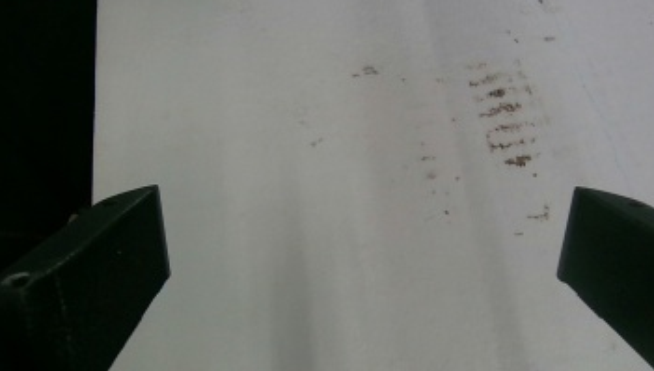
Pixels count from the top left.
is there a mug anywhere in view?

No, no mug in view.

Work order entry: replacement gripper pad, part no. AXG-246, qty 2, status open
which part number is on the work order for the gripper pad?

The part number is AXG-246.

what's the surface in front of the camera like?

It's a pale, whitish flat surface with some brown scuffs or stains on it.

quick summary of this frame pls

Two dark gripper fingers sit open over a pale, marked surface, with nothing held between them and a black area along the left edge.

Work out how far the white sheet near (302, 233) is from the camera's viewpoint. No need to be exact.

22cm

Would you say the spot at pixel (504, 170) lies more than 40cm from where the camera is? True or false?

false

